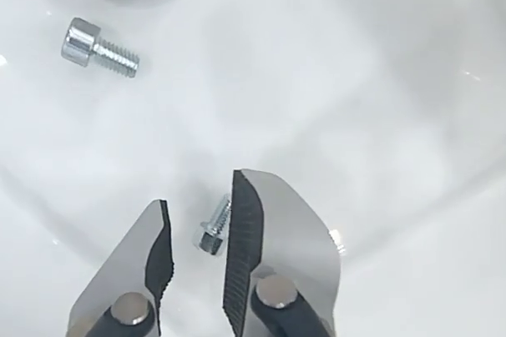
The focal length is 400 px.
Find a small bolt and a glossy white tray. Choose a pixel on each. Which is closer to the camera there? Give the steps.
Small bolt: at (215, 228), depth ≈ 15.8 cm
Glossy white tray: at (443, 79), depth ≈ 12.9 cm
Compare the depths: 12.9 < 15.8
Answer: glossy white tray
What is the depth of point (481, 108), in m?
0.131
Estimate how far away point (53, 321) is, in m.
0.183
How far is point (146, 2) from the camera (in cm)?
12.5
